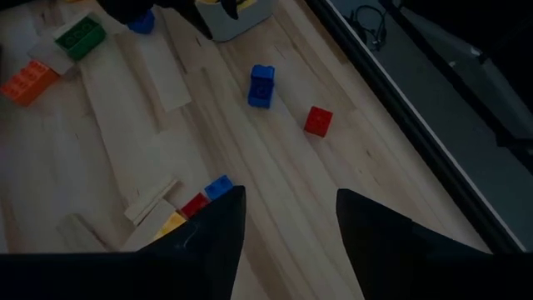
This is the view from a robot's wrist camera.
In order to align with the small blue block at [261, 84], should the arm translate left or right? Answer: left
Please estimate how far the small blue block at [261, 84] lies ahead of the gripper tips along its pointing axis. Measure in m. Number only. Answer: 0.299
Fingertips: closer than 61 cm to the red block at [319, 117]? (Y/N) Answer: Y
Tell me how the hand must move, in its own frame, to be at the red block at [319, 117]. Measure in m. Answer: 0.059 to the right / 0.031 down / 0.270 forward
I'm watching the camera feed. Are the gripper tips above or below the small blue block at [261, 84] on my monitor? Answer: below
